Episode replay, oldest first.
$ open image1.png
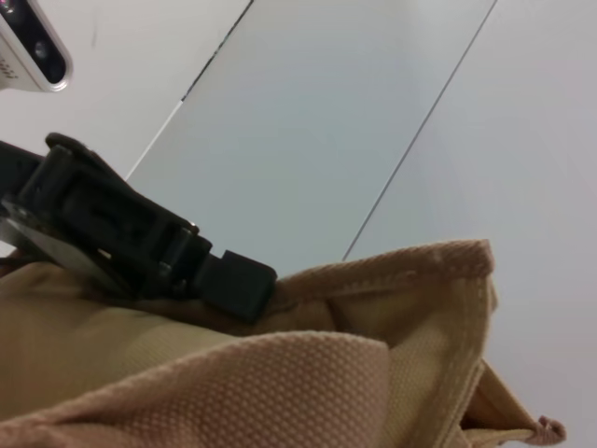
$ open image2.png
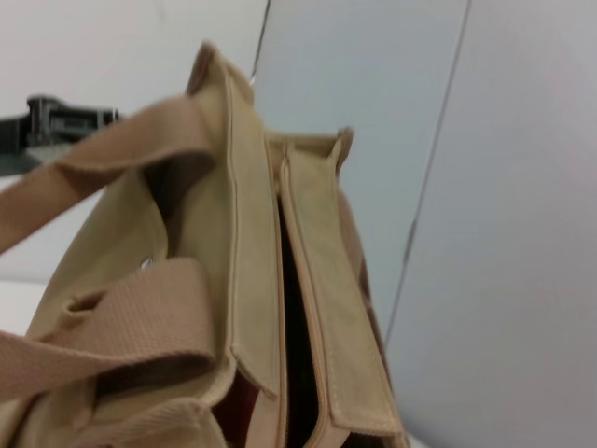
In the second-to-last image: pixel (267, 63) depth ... 85.0 cm.
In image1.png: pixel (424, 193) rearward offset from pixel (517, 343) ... 10.8 cm.
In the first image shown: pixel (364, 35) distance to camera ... 79.2 cm.
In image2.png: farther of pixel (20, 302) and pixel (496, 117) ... Pixel (20, 302).
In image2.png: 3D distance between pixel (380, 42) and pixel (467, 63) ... 14.1 cm.
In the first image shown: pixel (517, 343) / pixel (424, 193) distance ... 19.4 cm.
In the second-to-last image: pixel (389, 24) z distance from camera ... 78.1 cm.
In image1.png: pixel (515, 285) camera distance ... 55.9 cm.
